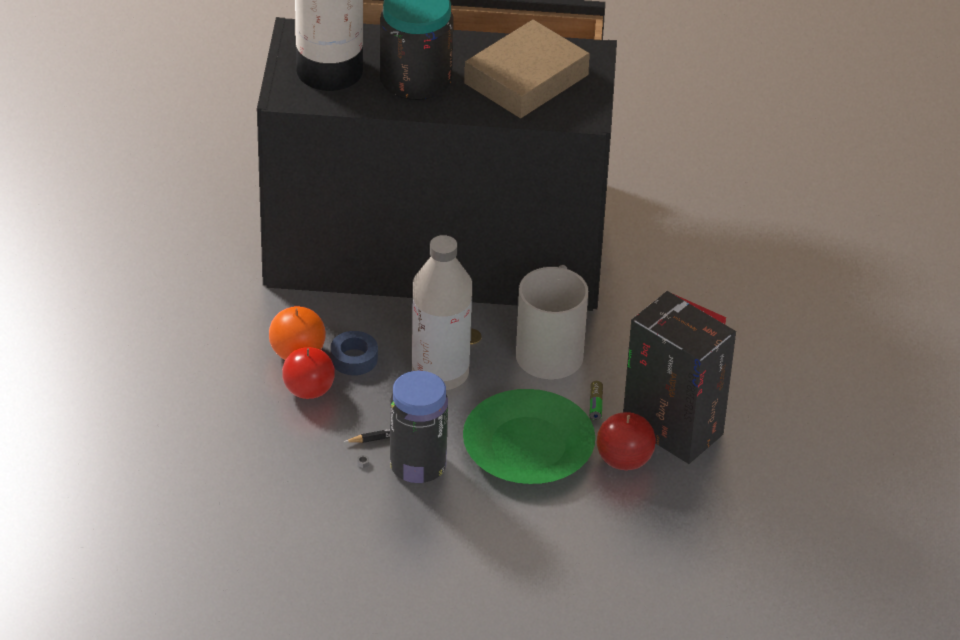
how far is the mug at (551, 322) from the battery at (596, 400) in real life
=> Roughly 0.10 meters.
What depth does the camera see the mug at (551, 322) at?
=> Roughly 3.22 meters.
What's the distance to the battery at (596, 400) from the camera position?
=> Roughly 3.24 meters.
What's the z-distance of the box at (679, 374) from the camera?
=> Roughly 3.12 meters.
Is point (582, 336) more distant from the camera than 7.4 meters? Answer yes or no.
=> No.
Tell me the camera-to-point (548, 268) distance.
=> Roughly 3.27 meters.
